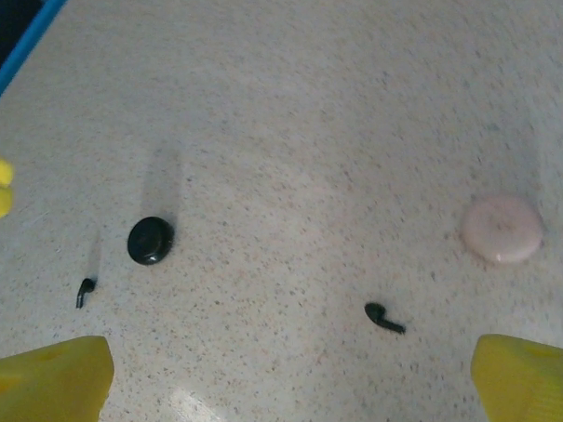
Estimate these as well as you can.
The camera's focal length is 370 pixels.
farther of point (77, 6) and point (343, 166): point (77, 6)
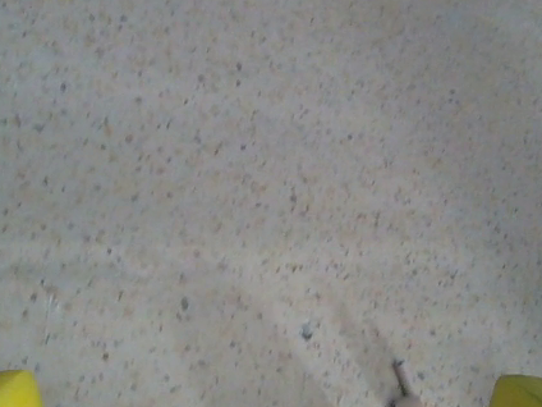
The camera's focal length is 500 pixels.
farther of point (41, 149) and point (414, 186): point (414, 186)
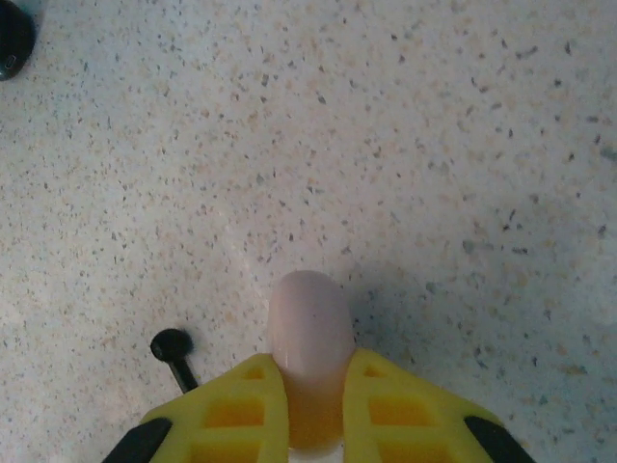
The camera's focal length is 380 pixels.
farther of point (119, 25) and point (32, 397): point (32, 397)
